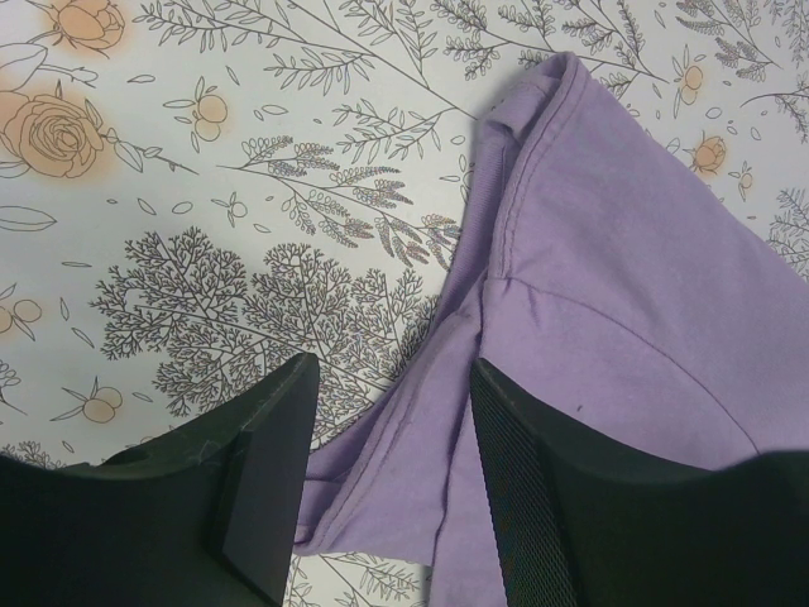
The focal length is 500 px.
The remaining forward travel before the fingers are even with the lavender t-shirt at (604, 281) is 8.4 centimetres.
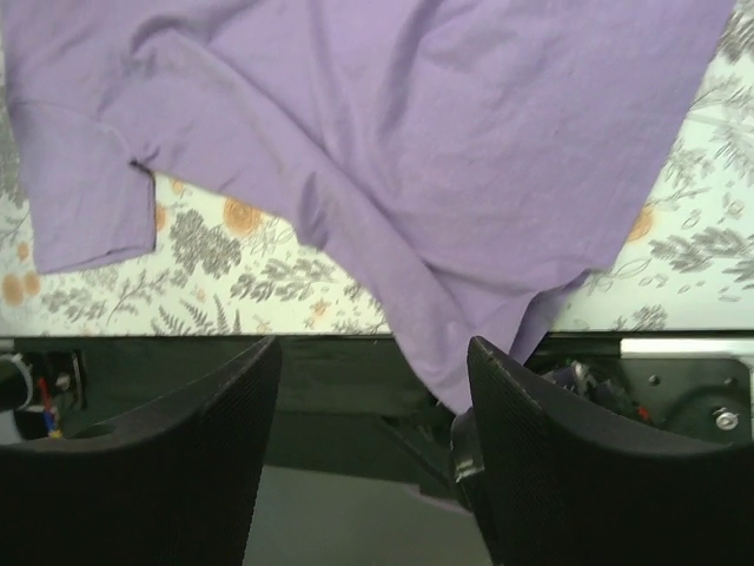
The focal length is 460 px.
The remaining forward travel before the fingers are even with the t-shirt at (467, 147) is 20.1 centimetres.
